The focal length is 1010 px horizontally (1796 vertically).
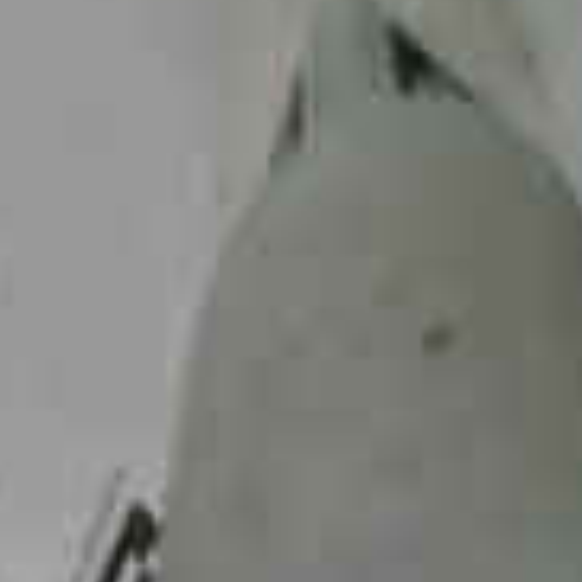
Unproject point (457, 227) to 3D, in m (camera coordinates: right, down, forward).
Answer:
(0.012, -0.003, 0.072)

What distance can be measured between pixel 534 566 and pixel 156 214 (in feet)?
0.35

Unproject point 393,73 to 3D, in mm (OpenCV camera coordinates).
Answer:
(10, -12, 96)

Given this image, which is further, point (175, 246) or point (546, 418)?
point (175, 246)

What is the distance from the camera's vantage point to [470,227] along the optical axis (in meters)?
0.07

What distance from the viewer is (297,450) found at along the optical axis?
0.06m

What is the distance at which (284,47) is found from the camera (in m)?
0.14

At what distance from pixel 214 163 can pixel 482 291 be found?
0.293 feet

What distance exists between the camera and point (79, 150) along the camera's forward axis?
0.15 metres

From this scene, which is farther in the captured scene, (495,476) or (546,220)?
(546,220)

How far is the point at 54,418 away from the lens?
163 millimetres

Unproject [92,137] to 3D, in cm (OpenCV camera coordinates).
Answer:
(-3.0, -1.3, 15.2)

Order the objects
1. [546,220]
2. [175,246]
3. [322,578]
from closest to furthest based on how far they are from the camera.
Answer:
[322,578] < [546,220] < [175,246]

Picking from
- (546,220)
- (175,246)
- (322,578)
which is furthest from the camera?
(175,246)

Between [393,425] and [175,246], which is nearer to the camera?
[393,425]

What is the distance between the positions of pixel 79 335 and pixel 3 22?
0.03m

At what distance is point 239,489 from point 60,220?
9.8 cm

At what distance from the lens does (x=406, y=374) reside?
0.06 meters

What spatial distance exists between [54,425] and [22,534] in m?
0.01

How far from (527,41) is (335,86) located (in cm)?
6.1

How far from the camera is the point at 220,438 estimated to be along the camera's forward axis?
0.229ft

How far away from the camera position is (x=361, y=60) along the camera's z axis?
9.7 centimetres

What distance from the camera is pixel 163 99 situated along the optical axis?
0.15m
